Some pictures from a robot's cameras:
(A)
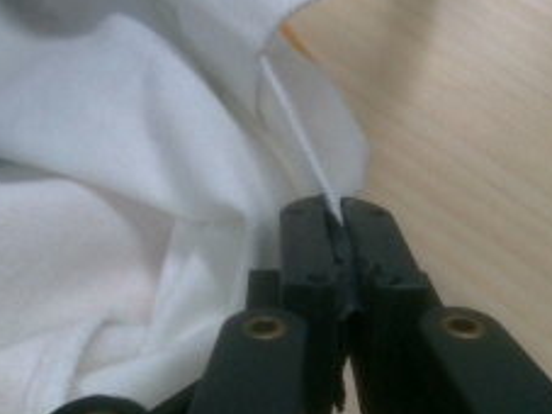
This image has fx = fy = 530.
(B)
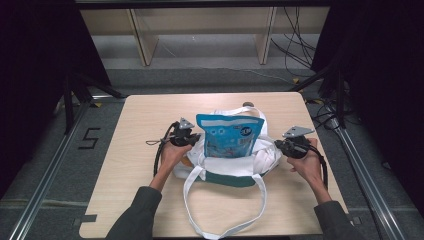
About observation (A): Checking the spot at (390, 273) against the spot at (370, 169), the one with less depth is the spot at (390, 273).
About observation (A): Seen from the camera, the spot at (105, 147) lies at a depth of 14.0 cm.
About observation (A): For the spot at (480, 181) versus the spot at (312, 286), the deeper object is the spot at (480, 181).
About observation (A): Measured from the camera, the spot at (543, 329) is 17.0 cm away.
